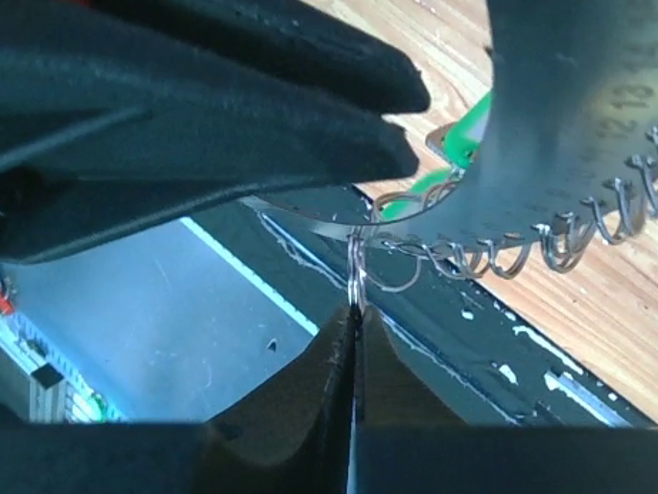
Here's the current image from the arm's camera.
Can you tell me which is farther away, point (x=229, y=327) or point (x=122, y=190)?
[A] point (x=122, y=190)
[B] point (x=229, y=327)
B

Give the depth of point (x=550, y=24) relative to the camera.
[A] 59 mm
[B] 102 mm
[C] 35 mm
[D] 175 mm
A

From this vantage point, how far off is point (x=446, y=299)?
[A] 59 mm
[B] 374 mm
[C] 202 mm
[D] 109 mm
B

the depth at point (x=507, y=92)?
[A] 142 mm
[B] 19 mm
[C] 72 mm
[D] 37 mm
C

Check if point (x=207, y=297) is closer to camera than point (x=486, y=177).
[A] No
[B] Yes
A

What's the spatial distance between point (x=550, y=24) and point (x=446, y=299)?
[A] 626 mm
[B] 323 mm
[C] 1210 mm
B

Distance of point (x=229, y=327) relative to point (x=486, y=177)?
[A] 955 mm
[B] 2048 mm
[C] 208 mm
[D] 445 mm
D

